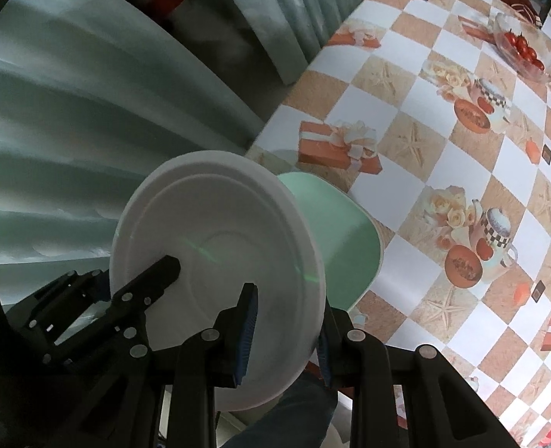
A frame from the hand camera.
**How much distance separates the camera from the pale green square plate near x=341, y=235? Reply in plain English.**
The depth at the pale green square plate near x=341, y=235 is 22.4 cm.

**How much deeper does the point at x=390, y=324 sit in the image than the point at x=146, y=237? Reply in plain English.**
Taking the point at x=146, y=237 as the reference, the point at x=390, y=324 is farther away by 7.7 cm.

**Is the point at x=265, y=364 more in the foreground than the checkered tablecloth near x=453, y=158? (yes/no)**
yes

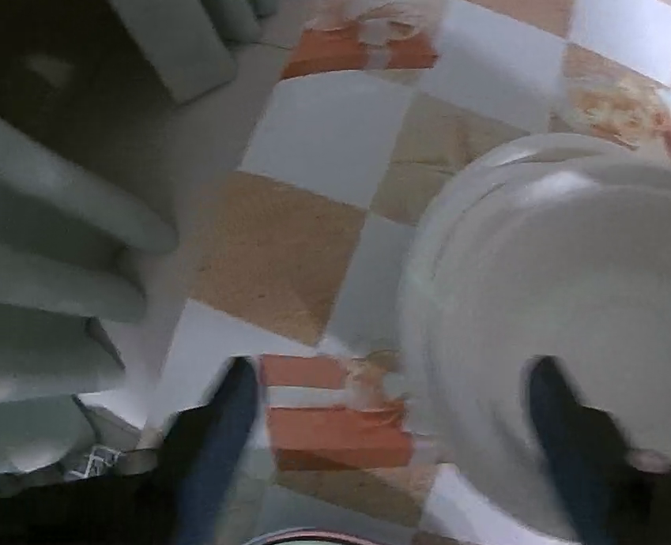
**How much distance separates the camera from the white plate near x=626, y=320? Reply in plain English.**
The depth at the white plate near x=626, y=320 is 13.5 cm.

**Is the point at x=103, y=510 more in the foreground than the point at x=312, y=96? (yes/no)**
yes

